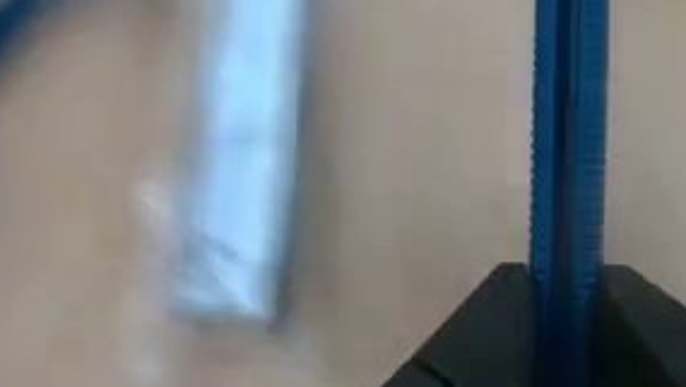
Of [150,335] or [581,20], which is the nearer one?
[581,20]

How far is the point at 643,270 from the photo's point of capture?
116 millimetres

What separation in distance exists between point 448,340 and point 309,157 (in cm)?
6.1

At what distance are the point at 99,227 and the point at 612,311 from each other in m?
0.090

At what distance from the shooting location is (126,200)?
0.465 feet

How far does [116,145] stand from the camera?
0.472 ft

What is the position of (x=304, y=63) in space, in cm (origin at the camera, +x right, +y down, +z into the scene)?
(-0.6, -2.2, 13.6)

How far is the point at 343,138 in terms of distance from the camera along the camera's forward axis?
132mm

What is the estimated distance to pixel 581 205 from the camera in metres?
0.093

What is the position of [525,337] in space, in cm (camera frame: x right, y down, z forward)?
(1.9, 1.5, 8.1)

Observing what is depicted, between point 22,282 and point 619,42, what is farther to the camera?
point 22,282

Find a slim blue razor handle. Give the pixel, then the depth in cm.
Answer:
[569, 85], 9.5 cm

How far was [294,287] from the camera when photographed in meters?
0.131

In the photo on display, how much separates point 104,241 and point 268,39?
0.146ft

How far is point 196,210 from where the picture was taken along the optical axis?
0.125 metres

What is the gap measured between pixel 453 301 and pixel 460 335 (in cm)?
4.4

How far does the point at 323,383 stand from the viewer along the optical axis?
0.420ft
